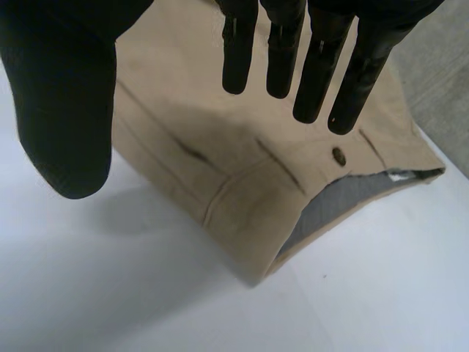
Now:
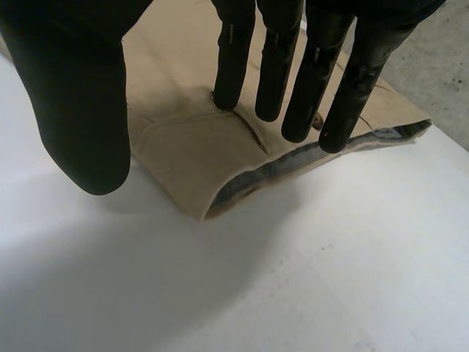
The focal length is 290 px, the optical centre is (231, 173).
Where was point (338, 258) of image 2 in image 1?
out of view
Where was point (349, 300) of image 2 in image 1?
out of view
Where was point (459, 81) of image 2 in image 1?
out of view
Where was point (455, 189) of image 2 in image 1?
out of view
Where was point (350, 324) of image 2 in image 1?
out of view
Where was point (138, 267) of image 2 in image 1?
out of view
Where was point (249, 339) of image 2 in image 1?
out of view
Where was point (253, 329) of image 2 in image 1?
out of view
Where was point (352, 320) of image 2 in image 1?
out of view
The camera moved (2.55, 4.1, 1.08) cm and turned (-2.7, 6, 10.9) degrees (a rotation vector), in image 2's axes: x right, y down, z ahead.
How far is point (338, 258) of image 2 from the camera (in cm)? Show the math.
Match in image 1: out of view, so can't triangulate
Depth by eye ≈ 15.6 cm
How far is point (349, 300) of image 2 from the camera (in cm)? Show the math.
Match in image 1: out of view, so can't triangulate
Depth by eye ≈ 14.0 cm
